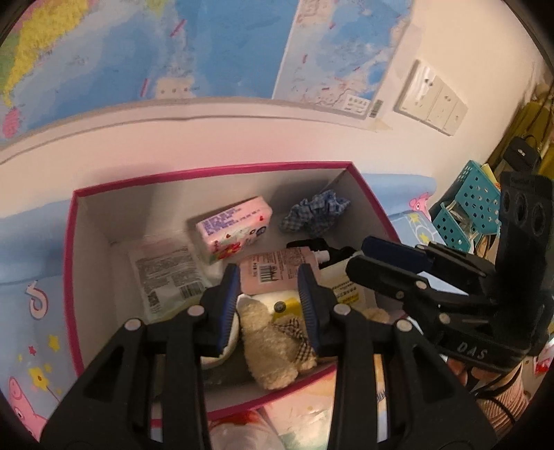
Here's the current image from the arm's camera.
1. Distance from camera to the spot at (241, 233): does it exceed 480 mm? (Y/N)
N
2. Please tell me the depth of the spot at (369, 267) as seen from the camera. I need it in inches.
approx. 4.4 in
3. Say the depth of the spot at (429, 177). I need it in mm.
approx. 415 mm
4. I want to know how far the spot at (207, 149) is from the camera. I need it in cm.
approx. 20.0 cm
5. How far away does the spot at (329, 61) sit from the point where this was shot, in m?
approx. 0.157 m
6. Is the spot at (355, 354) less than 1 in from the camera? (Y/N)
N
